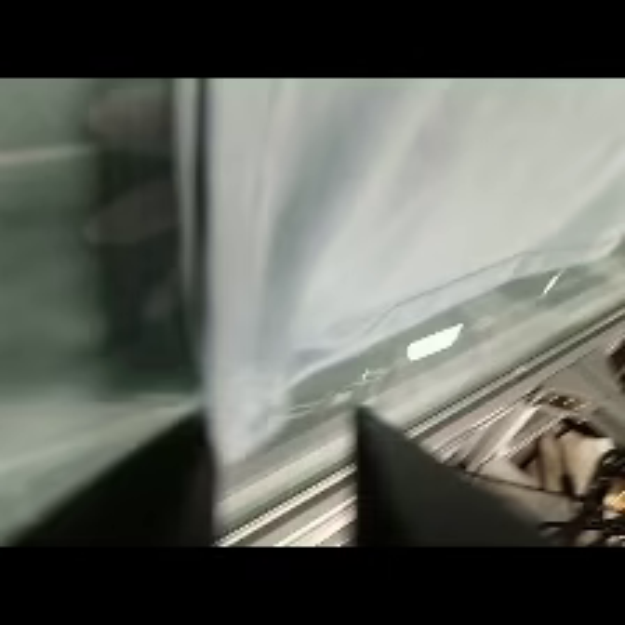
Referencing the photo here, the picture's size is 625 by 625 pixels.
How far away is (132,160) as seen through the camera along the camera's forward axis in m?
0.110

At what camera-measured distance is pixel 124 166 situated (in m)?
0.110

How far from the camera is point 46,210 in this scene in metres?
0.107

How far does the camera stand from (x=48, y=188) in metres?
0.105

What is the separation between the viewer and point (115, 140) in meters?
0.106
